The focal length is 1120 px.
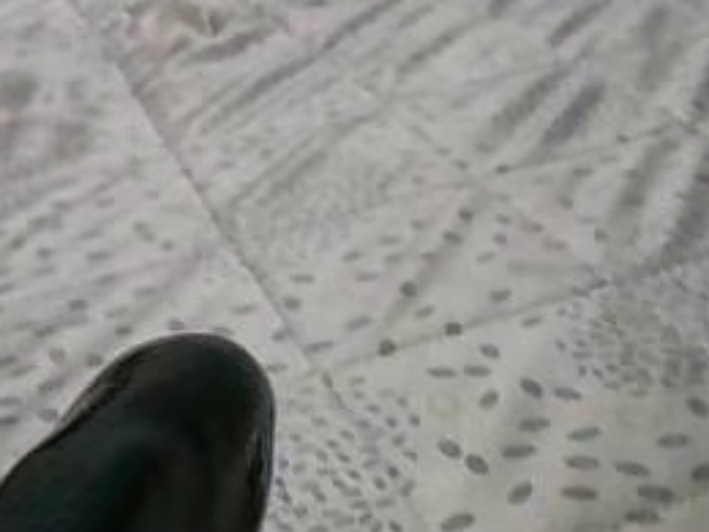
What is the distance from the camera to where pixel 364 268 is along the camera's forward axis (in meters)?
0.38

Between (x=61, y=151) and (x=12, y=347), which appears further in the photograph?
(x=61, y=151)

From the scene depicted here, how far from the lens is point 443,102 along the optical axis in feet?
1.69

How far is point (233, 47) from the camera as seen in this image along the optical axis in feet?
2.07

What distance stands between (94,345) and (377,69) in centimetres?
25.2

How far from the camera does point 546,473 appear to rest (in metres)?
0.27

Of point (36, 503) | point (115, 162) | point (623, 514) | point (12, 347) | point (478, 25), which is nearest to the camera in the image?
point (36, 503)

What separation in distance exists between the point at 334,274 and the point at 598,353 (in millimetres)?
105

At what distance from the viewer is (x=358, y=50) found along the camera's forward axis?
598 mm

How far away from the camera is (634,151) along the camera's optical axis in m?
0.44

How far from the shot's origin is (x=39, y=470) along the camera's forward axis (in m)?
0.08

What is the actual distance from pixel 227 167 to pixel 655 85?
0.634 feet

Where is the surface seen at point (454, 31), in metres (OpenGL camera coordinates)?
(0.054, 0.126, -0.605)

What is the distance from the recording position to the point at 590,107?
0.48 metres

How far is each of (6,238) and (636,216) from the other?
238 millimetres

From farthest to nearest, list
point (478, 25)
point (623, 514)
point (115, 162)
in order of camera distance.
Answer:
point (478, 25) > point (115, 162) > point (623, 514)

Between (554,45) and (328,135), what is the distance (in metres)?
0.14

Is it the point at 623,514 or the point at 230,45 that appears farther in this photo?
the point at 230,45

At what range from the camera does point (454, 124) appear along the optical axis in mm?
490

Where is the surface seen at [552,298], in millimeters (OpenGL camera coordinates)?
(62, -10, -348)

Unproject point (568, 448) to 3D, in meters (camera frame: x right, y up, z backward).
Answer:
(0.055, -0.047, -0.280)

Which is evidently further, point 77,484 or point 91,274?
point 91,274

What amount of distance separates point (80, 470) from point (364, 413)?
9.25 inches
